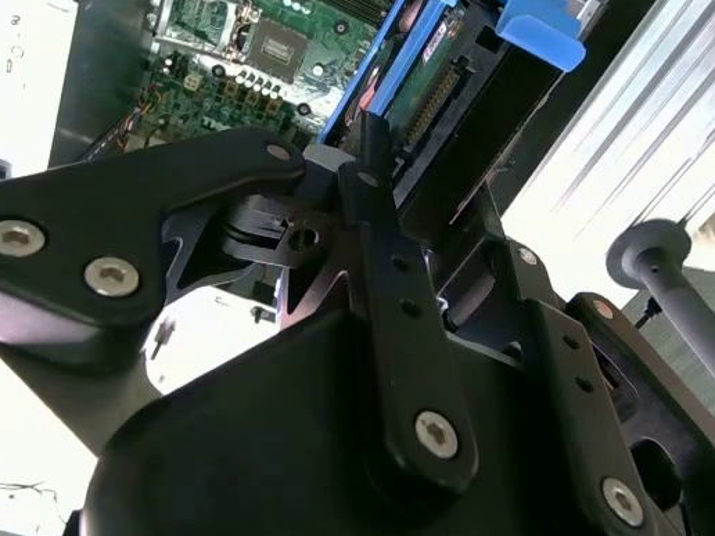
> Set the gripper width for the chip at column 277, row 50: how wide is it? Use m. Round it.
About 0.04 m.
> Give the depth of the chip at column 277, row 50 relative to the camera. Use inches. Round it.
Approximately 17 in.
